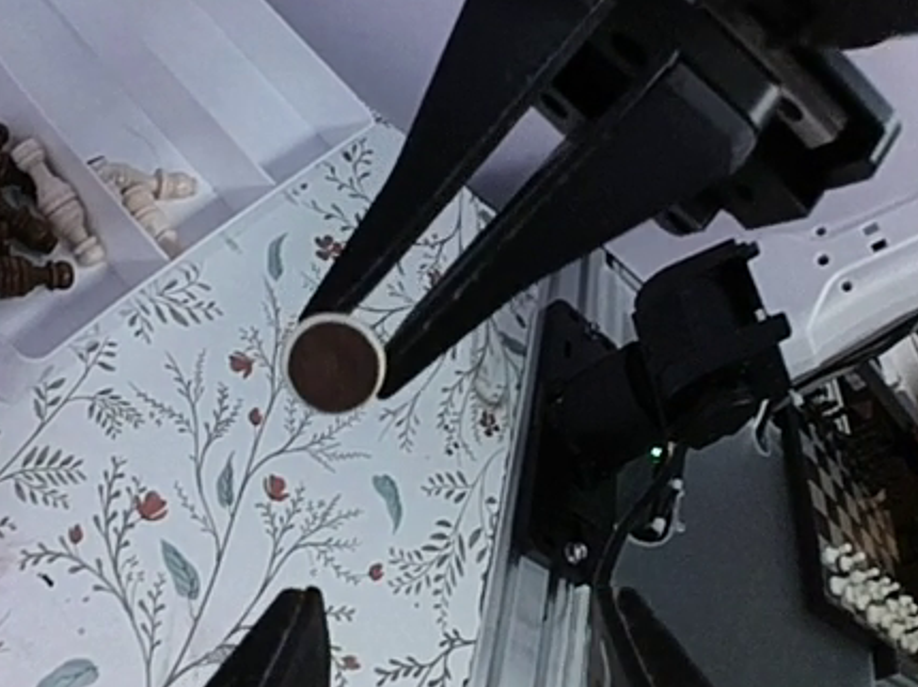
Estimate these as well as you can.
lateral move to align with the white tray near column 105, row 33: Left by 19.1cm
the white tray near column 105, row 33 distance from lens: 35.0cm
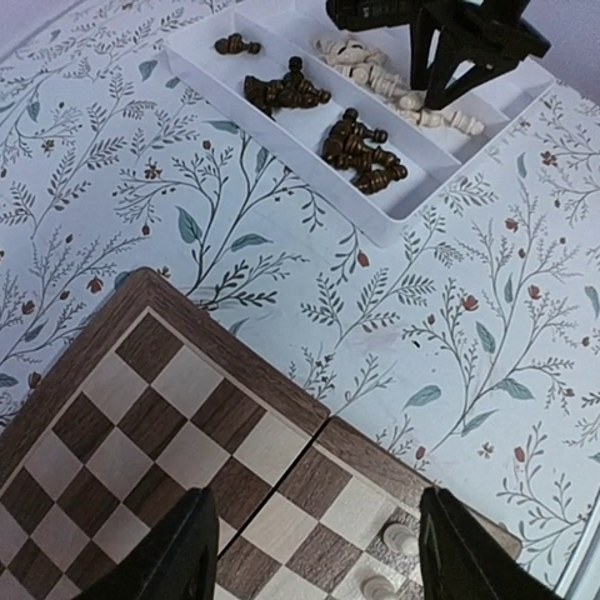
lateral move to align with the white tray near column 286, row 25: Left by 3.3cm
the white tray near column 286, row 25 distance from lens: 37.1cm
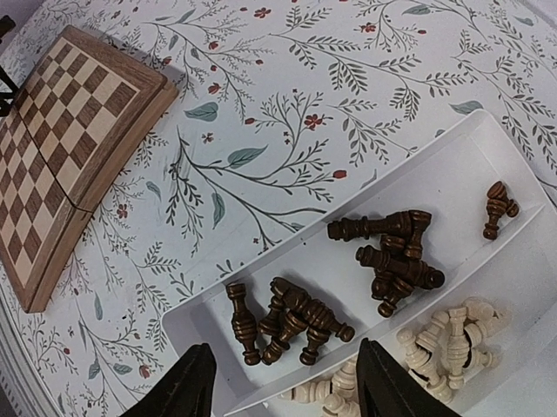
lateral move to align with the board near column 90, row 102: Left by 19.5cm
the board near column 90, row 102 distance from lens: 24.8cm
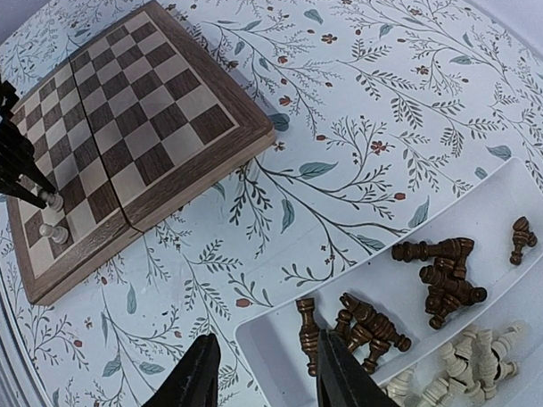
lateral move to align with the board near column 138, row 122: Left by 11.6cm
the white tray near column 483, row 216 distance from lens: 21.1cm
